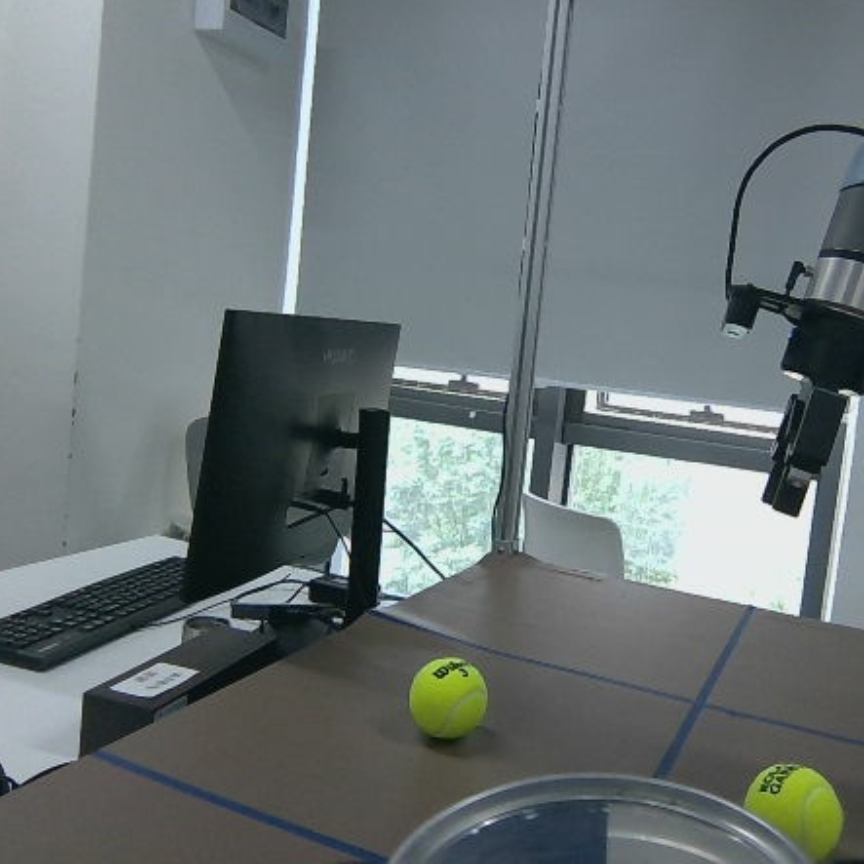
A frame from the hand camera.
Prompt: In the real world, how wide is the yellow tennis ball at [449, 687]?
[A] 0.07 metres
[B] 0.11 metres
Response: A

